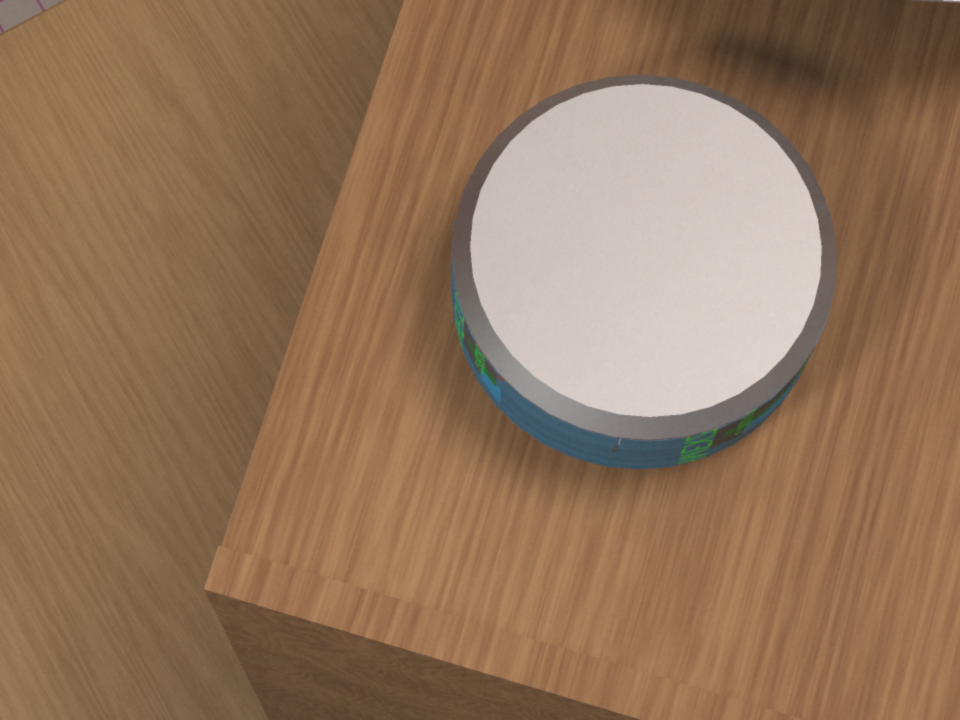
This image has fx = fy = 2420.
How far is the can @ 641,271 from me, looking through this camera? The can @ 641,271 sits about 20.8 inches away.
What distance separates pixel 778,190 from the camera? 21.0 inches from the camera.
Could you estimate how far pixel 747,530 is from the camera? About 21.6 inches from the camera.
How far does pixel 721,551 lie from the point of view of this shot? Around 21.5 inches.
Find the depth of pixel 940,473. Its depth is about 21.8 inches.
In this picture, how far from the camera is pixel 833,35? I'd estimate 23.0 inches.
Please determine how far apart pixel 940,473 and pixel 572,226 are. I'd say 4.1 inches.
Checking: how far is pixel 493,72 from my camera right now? Its depth is about 22.8 inches.
